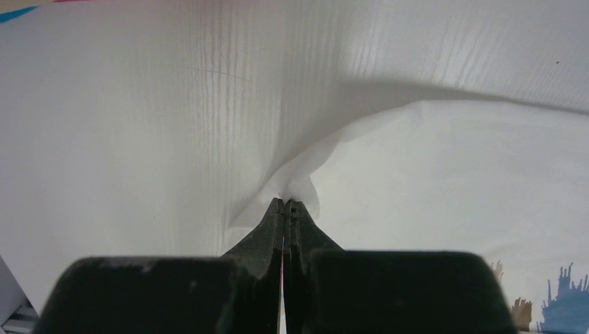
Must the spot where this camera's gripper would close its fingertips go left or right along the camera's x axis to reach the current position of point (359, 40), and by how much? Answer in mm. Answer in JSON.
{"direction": "right", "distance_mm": 41}

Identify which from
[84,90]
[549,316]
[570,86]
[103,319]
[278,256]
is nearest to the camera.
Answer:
[103,319]

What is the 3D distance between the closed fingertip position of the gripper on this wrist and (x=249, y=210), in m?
0.112

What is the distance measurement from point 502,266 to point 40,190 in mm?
414

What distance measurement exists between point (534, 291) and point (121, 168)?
387mm

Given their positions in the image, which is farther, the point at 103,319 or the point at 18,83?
the point at 18,83

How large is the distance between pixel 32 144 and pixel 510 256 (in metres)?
0.406

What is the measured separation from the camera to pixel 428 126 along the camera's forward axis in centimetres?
20.1

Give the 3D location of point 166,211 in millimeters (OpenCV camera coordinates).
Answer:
(-112, 38, 262)

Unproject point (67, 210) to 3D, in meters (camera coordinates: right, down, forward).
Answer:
(-0.208, 0.039, 0.271)

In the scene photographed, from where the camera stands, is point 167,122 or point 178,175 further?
point 178,175

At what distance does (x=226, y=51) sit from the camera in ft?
0.606

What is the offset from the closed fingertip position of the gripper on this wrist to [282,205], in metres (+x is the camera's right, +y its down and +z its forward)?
(-0.002, -0.002, -0.020)

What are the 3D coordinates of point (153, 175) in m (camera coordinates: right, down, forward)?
(-0.114, 0.007, 0.242)

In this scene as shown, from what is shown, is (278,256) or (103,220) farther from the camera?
(103,220)

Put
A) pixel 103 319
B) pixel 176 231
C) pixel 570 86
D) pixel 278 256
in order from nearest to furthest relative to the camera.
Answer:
pixel 103 319
pixel 278 256
pixel 570 86
pixel 176 231

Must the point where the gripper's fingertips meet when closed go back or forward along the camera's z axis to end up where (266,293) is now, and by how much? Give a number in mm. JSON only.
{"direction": "back", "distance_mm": 102}

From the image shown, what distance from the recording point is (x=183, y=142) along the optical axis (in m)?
0.223

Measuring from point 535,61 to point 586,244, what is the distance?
17.5 cm

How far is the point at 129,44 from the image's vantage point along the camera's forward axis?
0.612 ft

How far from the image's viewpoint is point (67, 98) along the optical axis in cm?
21.0

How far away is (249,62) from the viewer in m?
0.187

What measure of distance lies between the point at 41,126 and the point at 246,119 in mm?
159

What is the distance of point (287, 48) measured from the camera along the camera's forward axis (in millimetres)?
181

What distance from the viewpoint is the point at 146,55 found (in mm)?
189

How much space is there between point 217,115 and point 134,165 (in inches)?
3.42

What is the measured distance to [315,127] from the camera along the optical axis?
208mm
